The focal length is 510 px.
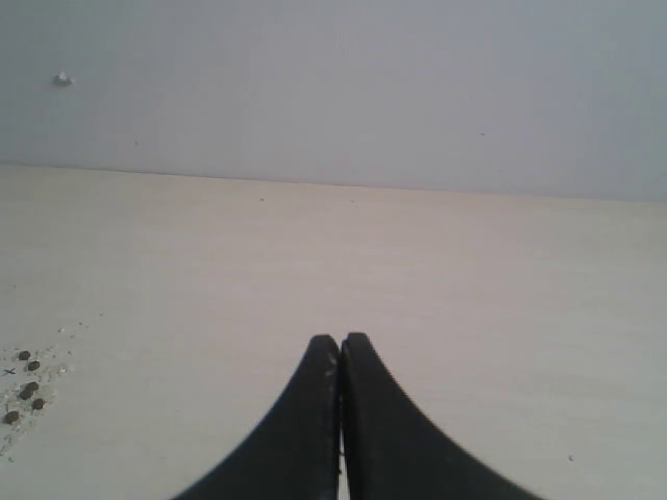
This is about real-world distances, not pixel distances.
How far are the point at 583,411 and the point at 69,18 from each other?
0.677 meters

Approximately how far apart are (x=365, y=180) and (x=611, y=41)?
318 mm

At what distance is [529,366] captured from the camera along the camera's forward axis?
15.96 inches

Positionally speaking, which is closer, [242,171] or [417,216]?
[417,216]

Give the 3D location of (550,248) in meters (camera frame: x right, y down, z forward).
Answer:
(0.238, 0.020, 0.562)

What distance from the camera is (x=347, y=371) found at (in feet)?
0.320

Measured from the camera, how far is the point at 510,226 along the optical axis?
60.4cm

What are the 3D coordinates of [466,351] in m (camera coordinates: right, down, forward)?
(0.109, 0.098, 0.417)

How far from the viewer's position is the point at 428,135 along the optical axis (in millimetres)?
643

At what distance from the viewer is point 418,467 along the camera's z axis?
6.7 centimetres

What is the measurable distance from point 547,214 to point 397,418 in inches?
23.98

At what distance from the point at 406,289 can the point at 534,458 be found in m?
0.190

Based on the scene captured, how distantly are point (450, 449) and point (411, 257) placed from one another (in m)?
0.471

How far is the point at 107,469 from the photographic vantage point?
31.8cm

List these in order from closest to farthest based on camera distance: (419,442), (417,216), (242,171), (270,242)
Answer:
(419,442) < (270,242) < (417,216) < (242,171)

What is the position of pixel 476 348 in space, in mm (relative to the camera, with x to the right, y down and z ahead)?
(118, 97, 421)

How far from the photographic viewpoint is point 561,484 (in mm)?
318

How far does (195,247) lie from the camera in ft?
1.786

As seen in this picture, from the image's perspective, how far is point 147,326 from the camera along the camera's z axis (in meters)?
0.432

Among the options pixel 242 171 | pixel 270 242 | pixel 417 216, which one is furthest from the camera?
pixel 242 171

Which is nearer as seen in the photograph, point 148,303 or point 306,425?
point 306,425

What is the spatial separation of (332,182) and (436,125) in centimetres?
15.5

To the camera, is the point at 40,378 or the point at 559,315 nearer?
the point at 40,378
